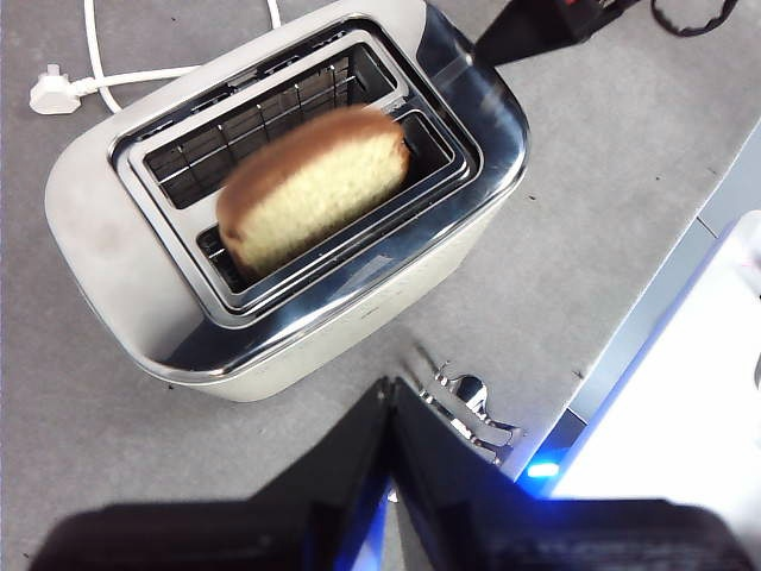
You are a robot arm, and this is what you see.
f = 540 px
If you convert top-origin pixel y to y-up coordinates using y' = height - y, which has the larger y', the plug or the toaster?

The plug.

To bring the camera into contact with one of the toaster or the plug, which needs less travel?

The toaster.

